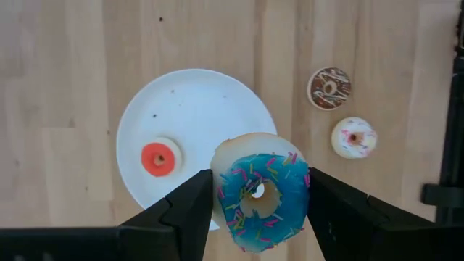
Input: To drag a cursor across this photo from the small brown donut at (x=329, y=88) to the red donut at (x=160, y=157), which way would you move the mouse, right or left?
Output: left
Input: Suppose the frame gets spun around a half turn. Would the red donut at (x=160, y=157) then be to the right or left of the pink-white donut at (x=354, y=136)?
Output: right
